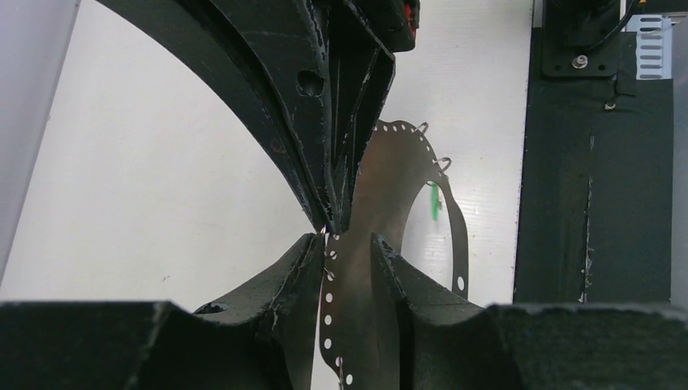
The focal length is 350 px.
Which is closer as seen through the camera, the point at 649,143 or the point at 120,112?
the point at 649,143

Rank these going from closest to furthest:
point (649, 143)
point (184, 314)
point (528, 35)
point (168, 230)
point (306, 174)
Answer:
point (184, 314), point (306, 174), point (649, 143), point (528, 35), point (168, 230)

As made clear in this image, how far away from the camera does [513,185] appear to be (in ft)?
1.18

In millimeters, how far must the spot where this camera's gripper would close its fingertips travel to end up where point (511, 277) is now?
262

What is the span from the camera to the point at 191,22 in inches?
3.58

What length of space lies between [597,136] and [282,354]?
392 mm

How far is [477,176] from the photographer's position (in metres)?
0.37

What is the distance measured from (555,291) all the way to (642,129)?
7.02 inches

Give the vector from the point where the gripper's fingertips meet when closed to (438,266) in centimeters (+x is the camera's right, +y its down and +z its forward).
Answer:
(9.4, 5.2, 21.7)

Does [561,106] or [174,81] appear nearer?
[561,106]

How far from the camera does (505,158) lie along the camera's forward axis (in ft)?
1.20

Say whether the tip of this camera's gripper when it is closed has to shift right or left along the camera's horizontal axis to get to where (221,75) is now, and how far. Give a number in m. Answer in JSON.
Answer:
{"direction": "left", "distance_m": 0.037}

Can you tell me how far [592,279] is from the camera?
1.073 ft

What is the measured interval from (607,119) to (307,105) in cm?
36.2

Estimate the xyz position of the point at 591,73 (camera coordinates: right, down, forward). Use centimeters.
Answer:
(24.5, -12.5, 35.1)

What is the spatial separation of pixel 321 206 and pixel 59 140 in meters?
0.61

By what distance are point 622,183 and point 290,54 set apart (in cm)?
36.8

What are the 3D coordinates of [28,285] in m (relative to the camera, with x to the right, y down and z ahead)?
(-0.475, 0.129, 0.515)

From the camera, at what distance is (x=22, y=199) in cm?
55.7

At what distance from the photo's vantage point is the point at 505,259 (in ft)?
1.15

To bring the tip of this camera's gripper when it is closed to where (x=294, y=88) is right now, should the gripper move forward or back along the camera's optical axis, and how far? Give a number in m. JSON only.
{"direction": "back", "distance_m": 0.044}

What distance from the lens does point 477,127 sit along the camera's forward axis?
0.38 metres

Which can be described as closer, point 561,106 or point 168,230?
point 561,106

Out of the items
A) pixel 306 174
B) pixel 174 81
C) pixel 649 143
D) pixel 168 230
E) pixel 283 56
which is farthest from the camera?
pixel 174 81

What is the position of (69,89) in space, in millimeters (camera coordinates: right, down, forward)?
(-459, -177, 570)

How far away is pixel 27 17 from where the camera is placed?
541 millimetres

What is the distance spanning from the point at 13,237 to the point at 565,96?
79.4 cm
